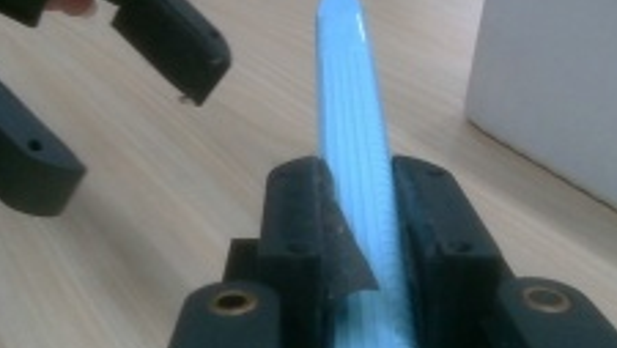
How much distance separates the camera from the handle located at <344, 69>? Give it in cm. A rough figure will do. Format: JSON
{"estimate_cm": 11}
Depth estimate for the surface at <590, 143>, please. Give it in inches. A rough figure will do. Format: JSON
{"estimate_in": 10}
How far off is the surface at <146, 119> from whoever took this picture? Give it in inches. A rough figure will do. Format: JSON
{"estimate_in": 12}
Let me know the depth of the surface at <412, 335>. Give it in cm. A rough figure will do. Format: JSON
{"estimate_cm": 8}
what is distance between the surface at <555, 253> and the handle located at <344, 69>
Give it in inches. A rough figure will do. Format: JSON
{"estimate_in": 7}
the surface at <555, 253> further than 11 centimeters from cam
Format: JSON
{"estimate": true}
